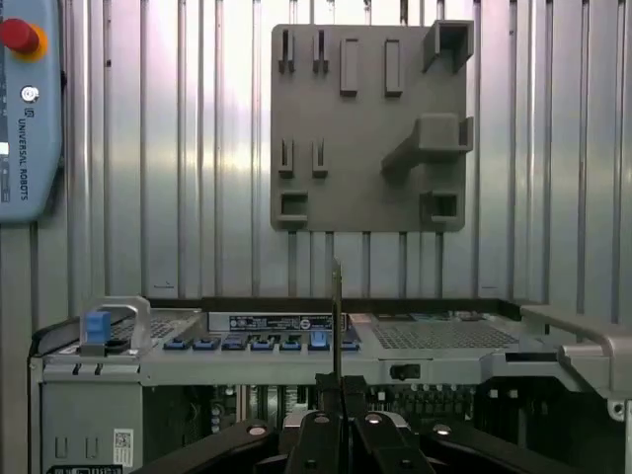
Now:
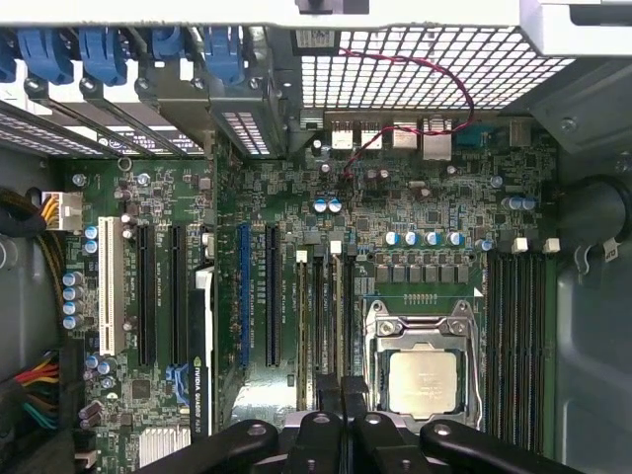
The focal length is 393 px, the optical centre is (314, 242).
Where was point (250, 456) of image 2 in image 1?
on the gripper
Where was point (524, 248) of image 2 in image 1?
[496, 396]
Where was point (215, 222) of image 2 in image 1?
hidden
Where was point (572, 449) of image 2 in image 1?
out of view
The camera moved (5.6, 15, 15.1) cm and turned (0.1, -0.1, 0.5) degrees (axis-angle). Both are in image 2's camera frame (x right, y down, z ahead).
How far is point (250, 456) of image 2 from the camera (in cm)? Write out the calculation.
Match in image 1: it moves with the camera, so can't triangulate
Depth by eye: about 9.8 cm
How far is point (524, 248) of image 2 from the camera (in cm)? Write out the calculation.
Match in image 1: (496, 396)
Lens distortion: small
Without the rotation = (496, 396) rotated by (-0.1, 0.1, -0.5) degrees = (498, 395)
Parallax in y = 395 - 248 = 147 px
Pixels from centre = 395 - 242 = 153 px
Depth = (focal length * move down - pixels from centre * move ahead) / parallax = (393 * 15 - 153 * 15.1) / 147 = (5895 - 2310.3) / 147 = 3584.7 / 147 = 24.4 cm
